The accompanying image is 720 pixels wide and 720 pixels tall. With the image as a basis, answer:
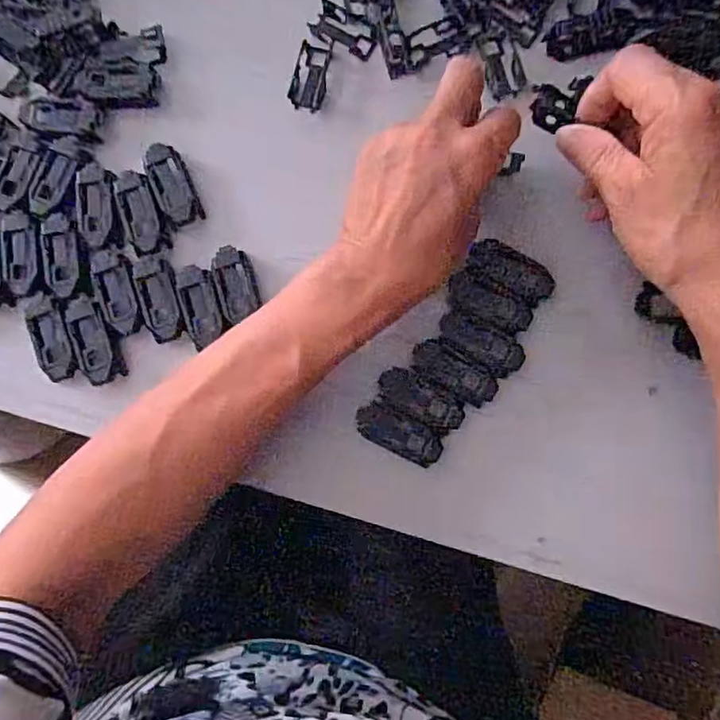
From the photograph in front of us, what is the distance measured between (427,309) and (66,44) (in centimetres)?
26.9

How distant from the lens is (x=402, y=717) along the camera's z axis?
0.319m

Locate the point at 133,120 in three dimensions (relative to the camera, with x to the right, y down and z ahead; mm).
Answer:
(-135, -143, 339)

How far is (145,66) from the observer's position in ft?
1.128

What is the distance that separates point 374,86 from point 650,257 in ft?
0.643

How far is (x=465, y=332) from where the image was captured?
31.9 cm

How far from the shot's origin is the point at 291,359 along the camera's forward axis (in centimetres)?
27.5

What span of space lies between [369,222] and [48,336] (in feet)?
0.651

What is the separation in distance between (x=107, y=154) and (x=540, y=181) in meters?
0.259

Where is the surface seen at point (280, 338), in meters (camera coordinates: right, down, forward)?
(-0.039, -0.010, 0.276)

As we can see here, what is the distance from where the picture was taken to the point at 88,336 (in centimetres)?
32.6

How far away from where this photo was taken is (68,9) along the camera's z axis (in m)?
0.343

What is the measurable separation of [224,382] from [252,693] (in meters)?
0.212

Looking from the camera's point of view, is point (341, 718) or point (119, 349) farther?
point (119, 349)

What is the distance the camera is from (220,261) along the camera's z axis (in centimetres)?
32.8

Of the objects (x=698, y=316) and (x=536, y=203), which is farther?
(x=536, y=203)

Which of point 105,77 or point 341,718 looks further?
point 105,77

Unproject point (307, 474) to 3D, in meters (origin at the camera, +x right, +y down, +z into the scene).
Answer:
(-0.030, 0.065, 0.323)

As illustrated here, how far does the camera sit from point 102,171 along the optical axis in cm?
33.6

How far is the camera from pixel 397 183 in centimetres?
26.5

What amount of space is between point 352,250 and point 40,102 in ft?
0.749
